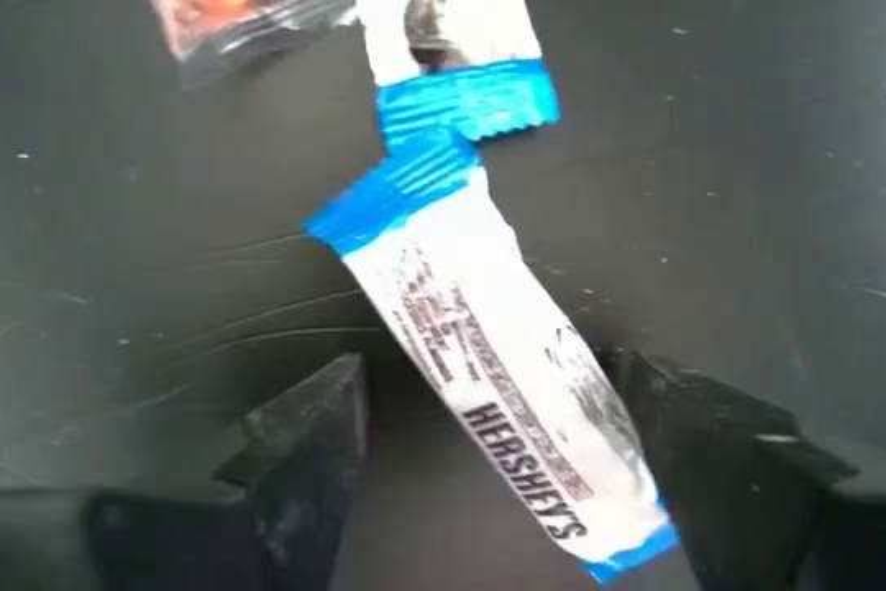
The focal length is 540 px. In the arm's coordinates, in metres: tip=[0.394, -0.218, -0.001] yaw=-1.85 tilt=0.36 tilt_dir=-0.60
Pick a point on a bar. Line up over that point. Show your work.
Bar: pixel (493, 403)
Where the gripper would land: (493, 383)
Gap right in the image: about -0.003 m
Gap up in the image: about -0.002 m
Image right, in the arm's axes = (cos(yaw), sin(yaw)) = (cos(-1.85), sin(-1.85)) = (-0.276, -0.961)
Image up, in the arm's axes = (-sin(yaw), cos(yaw)) = (0.961, -0.276)
Move = gap right * image right + gap up * image up = -0.003 * (-0.276, -0.961) + (-0.002) * (0.961, -0.276) = (-0.001, 0.003) m
New position = tip + move = (0.394, -0.218) + (-0.001, 0.003) = (0.393, -0.215) m
Length of the move = sqrt((-0.001)^2 + 0.003^2) = 0.003 m
Lined up before the move (within 0.02 m)? 0.003 < 0.02, so yes
